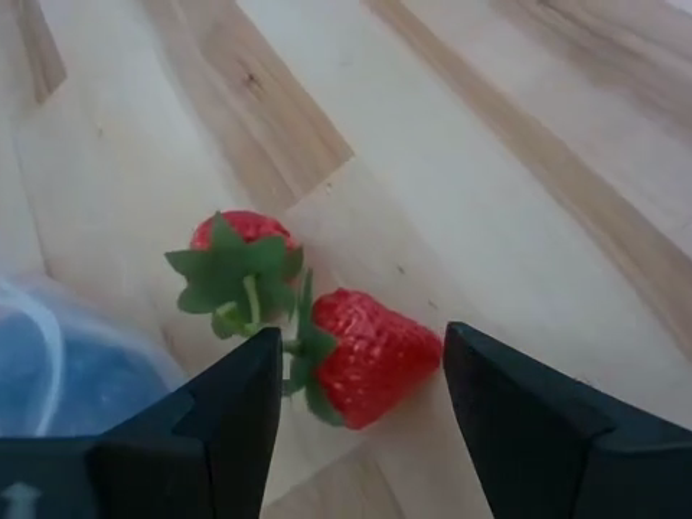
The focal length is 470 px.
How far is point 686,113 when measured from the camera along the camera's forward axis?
11.7 centimetres

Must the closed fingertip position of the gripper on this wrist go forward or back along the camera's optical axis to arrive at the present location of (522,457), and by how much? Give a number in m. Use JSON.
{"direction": "back", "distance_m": 0.036}

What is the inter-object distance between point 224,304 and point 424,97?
0.087m

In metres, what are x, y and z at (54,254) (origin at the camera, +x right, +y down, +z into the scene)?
(-0.128, -0.002, 0.197)

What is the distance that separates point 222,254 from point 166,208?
0.239 feet

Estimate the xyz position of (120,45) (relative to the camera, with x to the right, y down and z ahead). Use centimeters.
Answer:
(-11.1, -10.5, 22.3)

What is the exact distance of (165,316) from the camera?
0.530ft

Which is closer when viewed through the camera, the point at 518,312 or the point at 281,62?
the point at 518,312

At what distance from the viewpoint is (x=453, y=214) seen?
132 mm

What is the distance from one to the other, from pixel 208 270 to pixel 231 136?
2.95 inches

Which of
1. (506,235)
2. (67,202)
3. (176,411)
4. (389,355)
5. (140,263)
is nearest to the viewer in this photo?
(176,411)

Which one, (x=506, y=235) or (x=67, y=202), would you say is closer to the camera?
(x=506, y=235)

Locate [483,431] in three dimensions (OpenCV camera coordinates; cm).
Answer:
(2.5, 3.2, 8.7)

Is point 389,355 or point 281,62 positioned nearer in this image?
point 389,355

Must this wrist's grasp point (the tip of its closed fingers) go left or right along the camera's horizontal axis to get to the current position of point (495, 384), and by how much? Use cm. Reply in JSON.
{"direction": "right", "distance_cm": 2.2}

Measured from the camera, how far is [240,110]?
177mm

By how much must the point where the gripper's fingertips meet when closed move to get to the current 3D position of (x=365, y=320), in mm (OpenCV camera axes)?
(1, -7, -7)

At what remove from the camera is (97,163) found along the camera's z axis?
0.203 m

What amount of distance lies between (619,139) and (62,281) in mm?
203

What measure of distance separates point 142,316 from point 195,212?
0.140 feet

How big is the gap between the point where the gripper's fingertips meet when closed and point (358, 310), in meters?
0.011

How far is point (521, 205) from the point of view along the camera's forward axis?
12.5cm

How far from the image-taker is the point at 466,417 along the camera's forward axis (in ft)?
0.308

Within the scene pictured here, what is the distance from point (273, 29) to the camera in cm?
18.2

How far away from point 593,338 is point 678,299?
1.9 centimetres

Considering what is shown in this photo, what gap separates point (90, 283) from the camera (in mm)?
182

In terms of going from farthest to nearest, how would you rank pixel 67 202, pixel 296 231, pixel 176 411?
pixel 67 202 > pixel 296 231 > pixel 176 411
